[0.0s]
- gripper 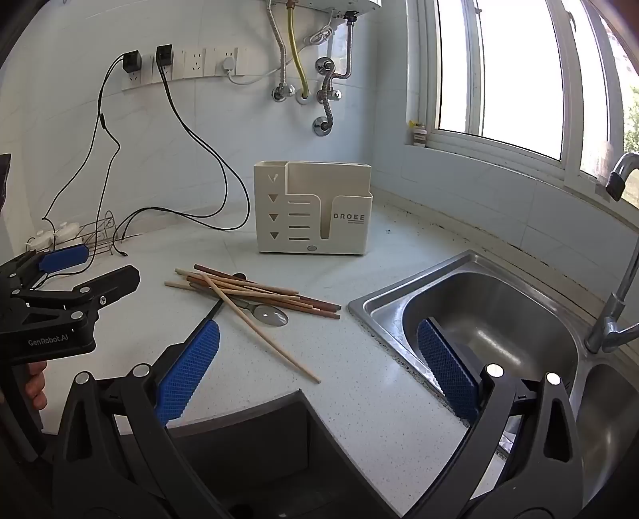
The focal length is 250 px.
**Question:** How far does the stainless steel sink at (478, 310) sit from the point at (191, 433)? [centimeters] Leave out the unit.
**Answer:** 55.8

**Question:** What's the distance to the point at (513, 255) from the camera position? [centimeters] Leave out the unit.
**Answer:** 45.4

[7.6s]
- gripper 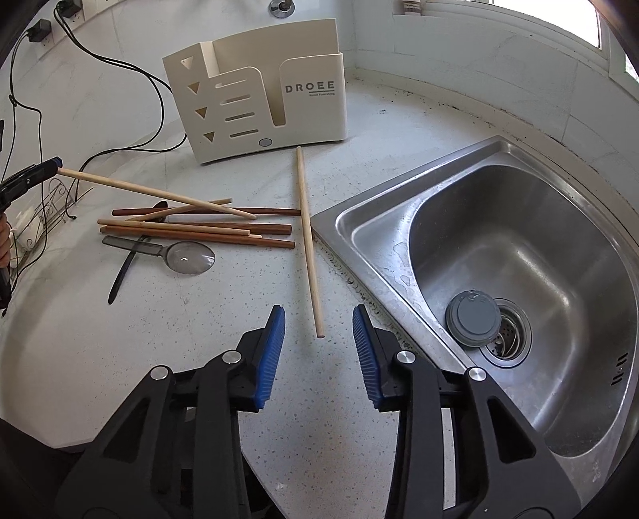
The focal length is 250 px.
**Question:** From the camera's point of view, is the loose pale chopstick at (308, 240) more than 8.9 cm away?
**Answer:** yes

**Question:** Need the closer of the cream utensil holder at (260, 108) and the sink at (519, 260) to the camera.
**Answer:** cream utensil holder

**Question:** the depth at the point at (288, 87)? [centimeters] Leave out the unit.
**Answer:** 23.0

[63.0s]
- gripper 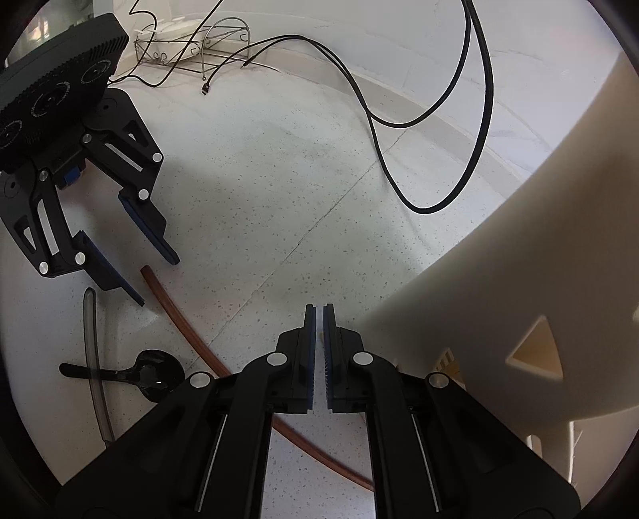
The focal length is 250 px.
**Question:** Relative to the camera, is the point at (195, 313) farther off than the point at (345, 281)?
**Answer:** no

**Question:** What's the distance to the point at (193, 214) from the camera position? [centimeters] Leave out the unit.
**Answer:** 17.3

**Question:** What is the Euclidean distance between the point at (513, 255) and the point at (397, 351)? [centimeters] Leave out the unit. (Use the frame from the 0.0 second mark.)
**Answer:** 44.1

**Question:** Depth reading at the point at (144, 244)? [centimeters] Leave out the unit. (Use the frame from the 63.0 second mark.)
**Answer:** 15.5

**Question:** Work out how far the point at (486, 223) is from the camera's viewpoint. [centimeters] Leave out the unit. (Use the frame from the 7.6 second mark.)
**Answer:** 31.8

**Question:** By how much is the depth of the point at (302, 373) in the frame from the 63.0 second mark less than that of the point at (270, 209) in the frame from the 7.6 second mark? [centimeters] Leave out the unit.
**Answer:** 13.3

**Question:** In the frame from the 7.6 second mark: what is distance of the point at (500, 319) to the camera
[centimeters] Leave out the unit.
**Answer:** 25.5

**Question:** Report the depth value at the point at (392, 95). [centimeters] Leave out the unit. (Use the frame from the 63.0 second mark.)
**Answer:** 25.2

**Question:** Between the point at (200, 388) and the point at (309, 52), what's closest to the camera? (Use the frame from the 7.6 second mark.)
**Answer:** point at (200, 388)

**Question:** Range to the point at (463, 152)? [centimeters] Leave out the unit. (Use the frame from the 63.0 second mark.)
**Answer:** 25.0

